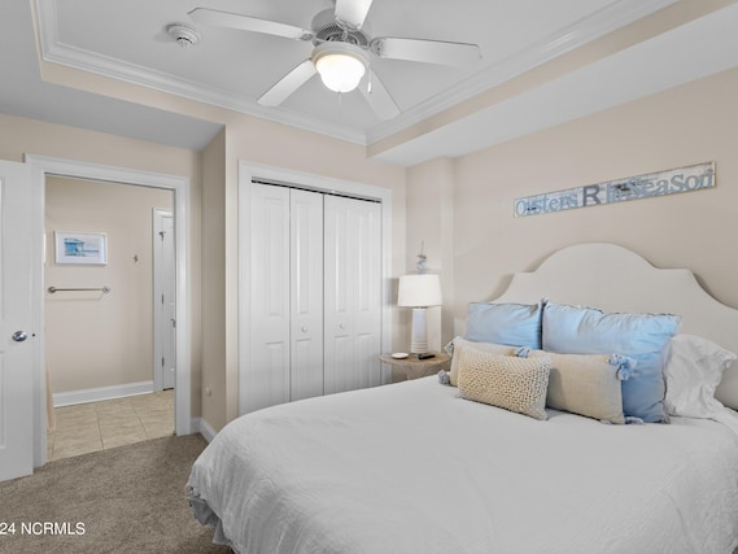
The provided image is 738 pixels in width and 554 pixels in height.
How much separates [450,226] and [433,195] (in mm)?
317

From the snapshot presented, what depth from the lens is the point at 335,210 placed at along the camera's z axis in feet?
11.7

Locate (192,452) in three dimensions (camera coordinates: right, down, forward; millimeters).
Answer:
(-1301, 1294, 3167)

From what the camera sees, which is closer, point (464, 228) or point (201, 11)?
point (201, 11)

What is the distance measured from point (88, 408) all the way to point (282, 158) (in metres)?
3.25

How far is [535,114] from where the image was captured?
2.71m

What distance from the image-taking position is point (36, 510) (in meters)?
2.40

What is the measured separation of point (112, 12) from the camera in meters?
2.08

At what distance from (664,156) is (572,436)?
1.72 m

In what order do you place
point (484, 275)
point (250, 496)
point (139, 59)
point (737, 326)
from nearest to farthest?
point (250, 496)
point (737, 326)
point (139, 59)
point (484, 275)

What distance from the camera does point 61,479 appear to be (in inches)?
109

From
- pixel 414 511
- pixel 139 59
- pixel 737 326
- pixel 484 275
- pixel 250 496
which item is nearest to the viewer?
pixel 414 511

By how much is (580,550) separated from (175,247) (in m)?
3.36

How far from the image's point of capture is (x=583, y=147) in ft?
8.94

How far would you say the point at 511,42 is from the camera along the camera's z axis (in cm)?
226

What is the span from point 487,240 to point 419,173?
3.19ft

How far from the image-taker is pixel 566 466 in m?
1.37

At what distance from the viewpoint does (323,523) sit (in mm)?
1145

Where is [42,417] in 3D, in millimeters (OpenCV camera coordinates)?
(-2231, 957, 2966)

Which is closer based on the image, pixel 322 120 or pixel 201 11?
pixel 201 11

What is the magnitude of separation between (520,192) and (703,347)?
1.58 metres

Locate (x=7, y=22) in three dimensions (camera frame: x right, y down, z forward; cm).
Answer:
(-159, -112, 191)
